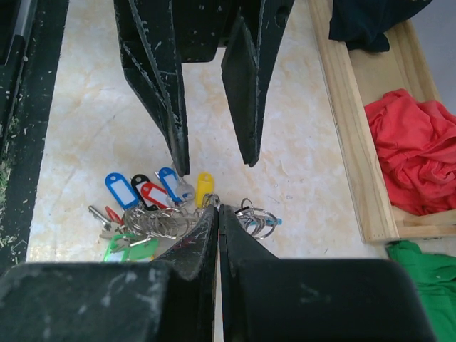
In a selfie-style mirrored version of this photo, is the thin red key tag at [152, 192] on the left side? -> no
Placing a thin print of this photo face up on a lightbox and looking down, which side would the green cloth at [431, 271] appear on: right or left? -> right
